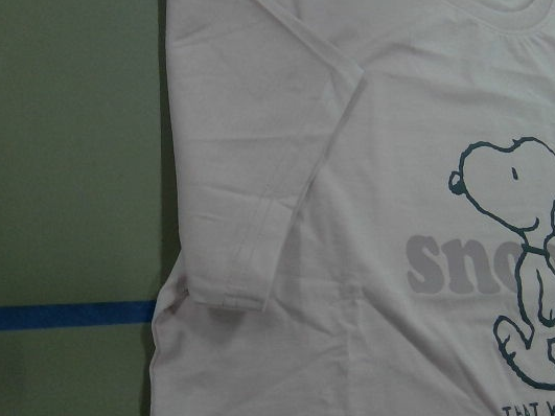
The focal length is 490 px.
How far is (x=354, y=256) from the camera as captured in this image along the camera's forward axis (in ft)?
0.900

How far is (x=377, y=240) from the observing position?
0.283m

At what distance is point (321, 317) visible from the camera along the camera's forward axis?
257mm

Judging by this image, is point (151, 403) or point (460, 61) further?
point (460, 61)

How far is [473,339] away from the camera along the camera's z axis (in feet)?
0.964

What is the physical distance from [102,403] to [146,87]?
0.508ft

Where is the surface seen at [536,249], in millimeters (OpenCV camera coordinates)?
(175, 28, 335)

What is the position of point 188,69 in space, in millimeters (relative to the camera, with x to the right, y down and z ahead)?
(-48, -76, 264)

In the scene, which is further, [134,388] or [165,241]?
[165,241]

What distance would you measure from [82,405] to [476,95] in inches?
12.33

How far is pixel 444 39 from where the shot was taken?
13.89 inches

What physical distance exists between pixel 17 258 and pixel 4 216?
0.019 m

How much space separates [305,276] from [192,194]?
2.91 inches

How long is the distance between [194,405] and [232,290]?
0.055 metres

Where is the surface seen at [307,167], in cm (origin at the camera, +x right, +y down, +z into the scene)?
(1.7, -2.3, 27.7)

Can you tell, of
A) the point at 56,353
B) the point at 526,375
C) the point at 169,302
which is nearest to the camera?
the point at 56,353

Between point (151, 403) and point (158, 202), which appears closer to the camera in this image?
point (151, 403)

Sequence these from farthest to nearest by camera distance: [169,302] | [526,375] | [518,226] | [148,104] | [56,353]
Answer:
[518,226], [526,375], [148,104], [169,302], [56,353]

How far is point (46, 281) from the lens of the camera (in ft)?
0.686

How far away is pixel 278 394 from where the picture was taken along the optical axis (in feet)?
0.776

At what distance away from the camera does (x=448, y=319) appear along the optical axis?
289 millimetres

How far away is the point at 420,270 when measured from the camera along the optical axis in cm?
29.1

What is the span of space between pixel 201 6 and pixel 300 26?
2.49 inches
